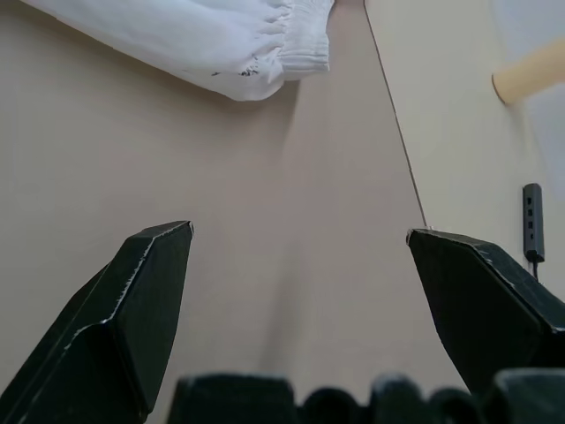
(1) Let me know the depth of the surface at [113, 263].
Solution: about 0.067 m
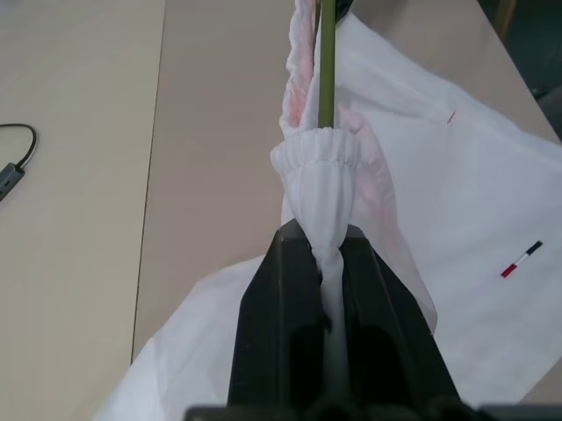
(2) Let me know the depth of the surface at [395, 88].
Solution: about 0.312 m
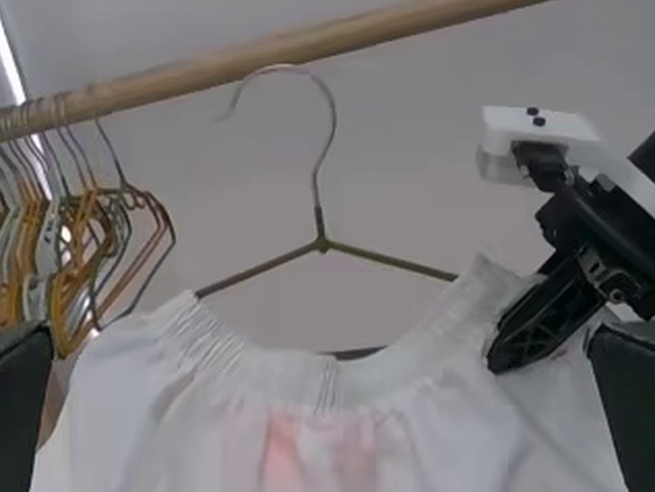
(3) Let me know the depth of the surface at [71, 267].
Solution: about 0.667 m
